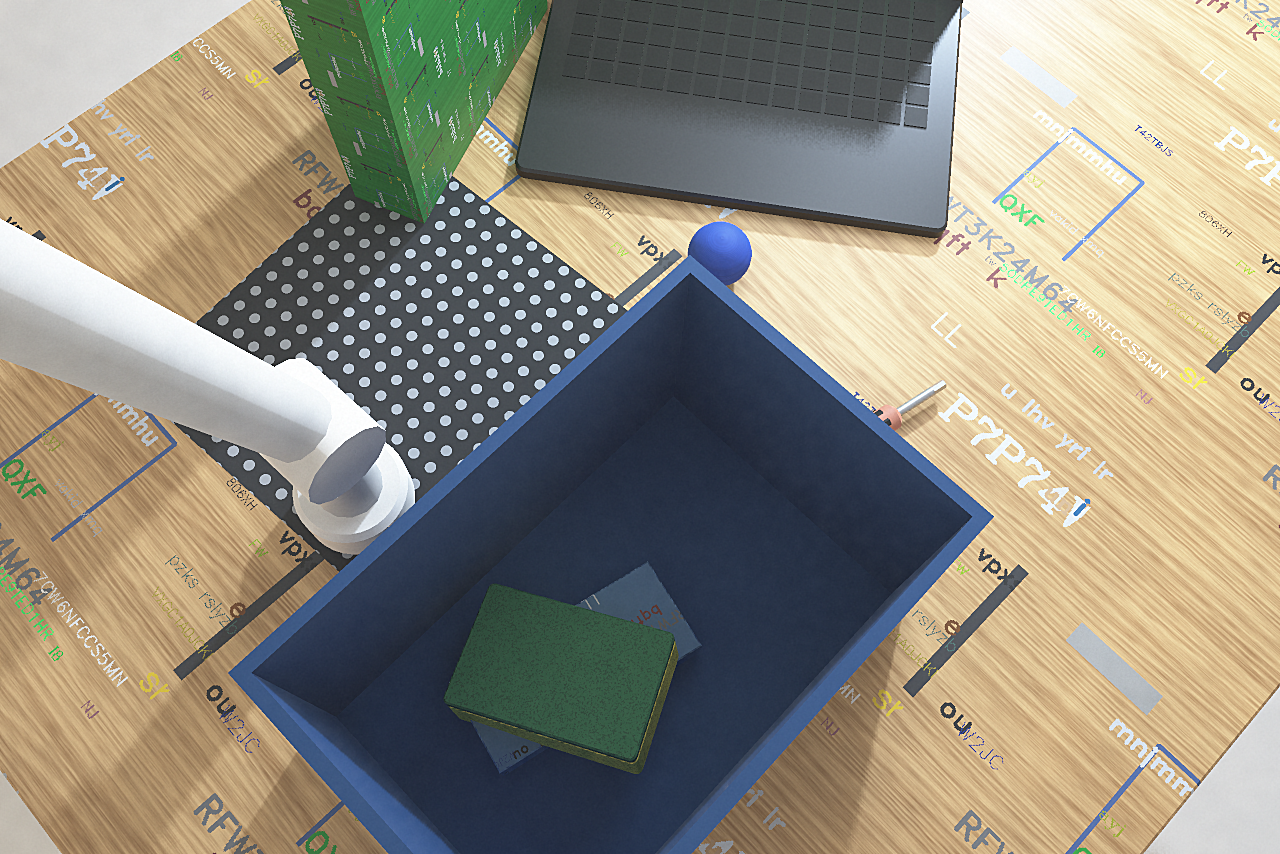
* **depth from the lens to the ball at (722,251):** 73.6 cm
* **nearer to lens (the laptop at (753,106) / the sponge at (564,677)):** The sponge
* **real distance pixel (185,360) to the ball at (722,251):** 38.8 cm
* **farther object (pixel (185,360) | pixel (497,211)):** Pixel (497,211)
